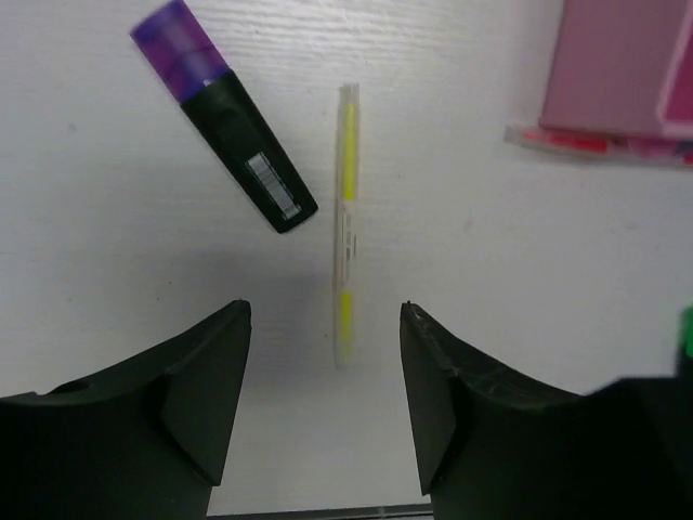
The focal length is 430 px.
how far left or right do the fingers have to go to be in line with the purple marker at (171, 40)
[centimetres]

Left 6.2 centimetres

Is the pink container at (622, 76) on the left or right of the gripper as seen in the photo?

Right

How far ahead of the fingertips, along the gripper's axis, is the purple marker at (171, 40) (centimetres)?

9.4 centimetres

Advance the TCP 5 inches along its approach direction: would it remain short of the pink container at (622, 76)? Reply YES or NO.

NO

